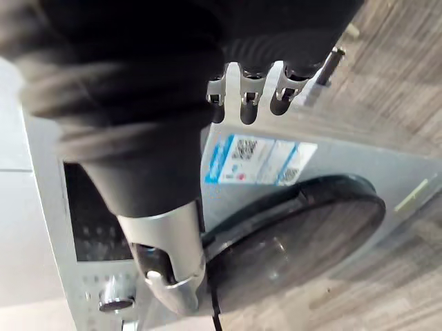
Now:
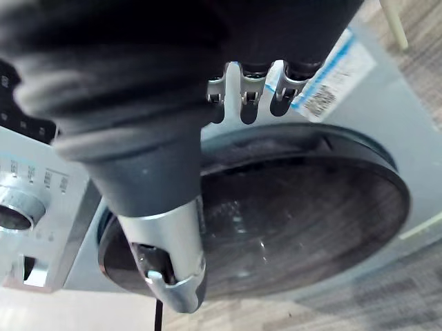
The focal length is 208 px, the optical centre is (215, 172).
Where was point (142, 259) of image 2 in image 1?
on the gripper
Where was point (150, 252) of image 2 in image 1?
on the gripper
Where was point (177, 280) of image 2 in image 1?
on the gripper
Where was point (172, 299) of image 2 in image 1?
on the gripper
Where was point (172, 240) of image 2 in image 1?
on the gripper
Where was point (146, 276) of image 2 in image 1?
on the gripper
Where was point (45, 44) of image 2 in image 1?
on the gripper
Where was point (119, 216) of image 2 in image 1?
on the gripper
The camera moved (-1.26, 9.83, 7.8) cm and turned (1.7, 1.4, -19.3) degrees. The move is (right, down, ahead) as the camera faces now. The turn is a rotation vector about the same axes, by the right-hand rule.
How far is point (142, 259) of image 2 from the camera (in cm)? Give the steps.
Match in image 1: it moves with the camera, so can't triangulate
Depth by eye ~ 6.5 cm
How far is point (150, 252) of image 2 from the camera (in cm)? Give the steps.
Match in image 1: it moves with the camera, so can't triangulate
Depth by eye ~ 6.3 cm
